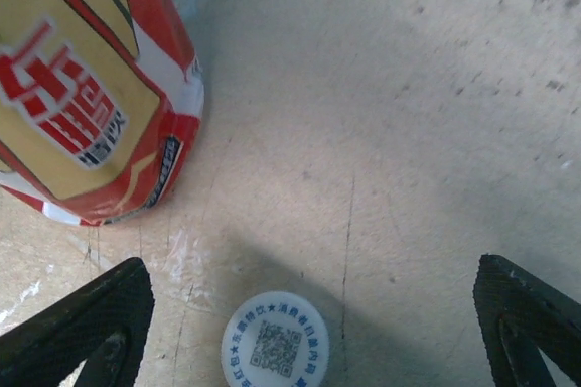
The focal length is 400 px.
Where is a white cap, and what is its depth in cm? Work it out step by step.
Location: (277, 339)
Opposite edges: (223, 339), (328, 339)
Apparent size = 328 - 223 = 105 px
Real size ≈ 3.0 cm
Distance = focal length * real size / apparent size = 400 * 3.0 / 105 = 11.4 cm
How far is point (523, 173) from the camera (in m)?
0.14
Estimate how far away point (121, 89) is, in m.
0.09
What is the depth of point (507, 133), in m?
0.15
